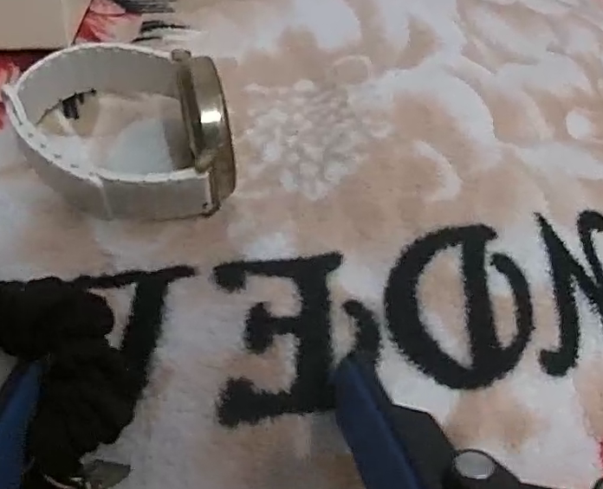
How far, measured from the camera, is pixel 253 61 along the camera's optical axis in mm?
206

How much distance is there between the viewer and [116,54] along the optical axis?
0.164 m

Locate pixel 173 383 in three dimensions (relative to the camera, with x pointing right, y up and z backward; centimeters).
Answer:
(-2.9, -3.3, -12.0)

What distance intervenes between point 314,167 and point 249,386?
3.07 inches

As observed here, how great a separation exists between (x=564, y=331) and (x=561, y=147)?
0.289 feet

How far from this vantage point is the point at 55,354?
0.342 ft

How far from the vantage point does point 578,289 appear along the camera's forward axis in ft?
0.507

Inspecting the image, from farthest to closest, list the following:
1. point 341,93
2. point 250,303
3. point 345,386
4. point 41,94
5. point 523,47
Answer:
point 523,47 > point 341,93 > point 41,94 > point 250,303 > point 345,386

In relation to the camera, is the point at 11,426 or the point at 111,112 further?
the point at 111,112

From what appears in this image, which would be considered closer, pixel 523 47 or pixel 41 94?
pixel 41 94

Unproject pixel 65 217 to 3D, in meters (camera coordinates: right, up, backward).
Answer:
(-0.070, 0.008, -0.147)

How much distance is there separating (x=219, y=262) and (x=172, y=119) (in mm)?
66

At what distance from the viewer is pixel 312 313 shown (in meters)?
0.139

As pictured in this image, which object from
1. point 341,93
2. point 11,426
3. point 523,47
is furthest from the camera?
point 523,47

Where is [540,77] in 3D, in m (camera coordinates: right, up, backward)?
(0.118, 0.076, -0.230)

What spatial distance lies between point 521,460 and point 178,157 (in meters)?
0.138

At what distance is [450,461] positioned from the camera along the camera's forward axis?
0.082 meters

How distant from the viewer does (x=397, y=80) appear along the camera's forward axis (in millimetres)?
205

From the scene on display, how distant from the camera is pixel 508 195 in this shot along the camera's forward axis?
175 mm

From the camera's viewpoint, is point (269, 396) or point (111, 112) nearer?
point (269, 396)

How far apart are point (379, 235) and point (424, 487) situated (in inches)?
3.55

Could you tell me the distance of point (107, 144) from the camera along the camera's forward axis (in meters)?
0.169

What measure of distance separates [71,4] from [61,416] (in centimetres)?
16.5
